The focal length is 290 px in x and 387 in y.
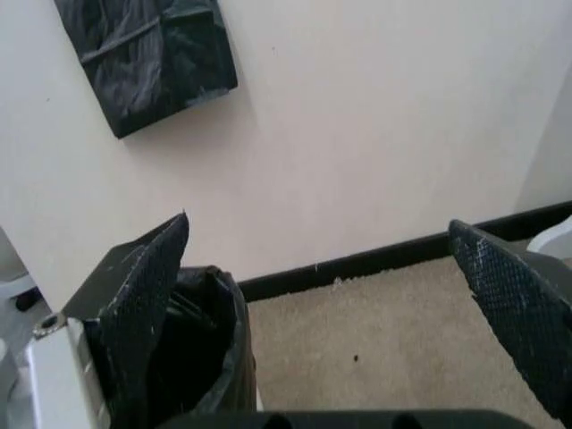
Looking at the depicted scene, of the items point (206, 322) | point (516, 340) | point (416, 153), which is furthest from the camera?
point (416, 153)

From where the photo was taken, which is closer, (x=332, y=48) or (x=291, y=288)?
(x=332, y=48)

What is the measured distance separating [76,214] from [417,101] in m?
0.81

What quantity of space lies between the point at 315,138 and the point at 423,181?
0.24 meters

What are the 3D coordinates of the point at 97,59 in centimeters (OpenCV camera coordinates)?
(-35.6, -22.4, 54.9)

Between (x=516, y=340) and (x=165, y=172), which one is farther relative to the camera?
(x=165, y=172)

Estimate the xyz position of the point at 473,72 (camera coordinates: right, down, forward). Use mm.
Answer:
(352, -200, 538)

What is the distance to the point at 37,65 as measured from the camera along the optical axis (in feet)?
1.95

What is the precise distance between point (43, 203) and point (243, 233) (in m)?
0.51

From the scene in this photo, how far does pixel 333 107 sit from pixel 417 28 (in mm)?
179

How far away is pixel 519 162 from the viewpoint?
594 mm

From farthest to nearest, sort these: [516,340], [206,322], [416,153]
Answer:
[416,153] > [206,322] > [516,340]

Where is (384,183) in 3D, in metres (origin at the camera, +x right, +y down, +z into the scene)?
(0.218, -0.053, 0.632)

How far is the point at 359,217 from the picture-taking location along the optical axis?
66.7 centimetres

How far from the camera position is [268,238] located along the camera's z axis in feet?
2.33

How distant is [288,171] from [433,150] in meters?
0.30

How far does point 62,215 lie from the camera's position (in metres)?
0.73

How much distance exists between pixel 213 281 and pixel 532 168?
657 mm

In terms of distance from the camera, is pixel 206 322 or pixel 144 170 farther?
pixel 144 170

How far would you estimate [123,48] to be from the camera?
1.738 ft

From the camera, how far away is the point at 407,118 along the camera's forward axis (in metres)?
0.58

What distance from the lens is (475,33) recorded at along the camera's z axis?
1.685 feet

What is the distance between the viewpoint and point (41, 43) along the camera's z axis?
579mm
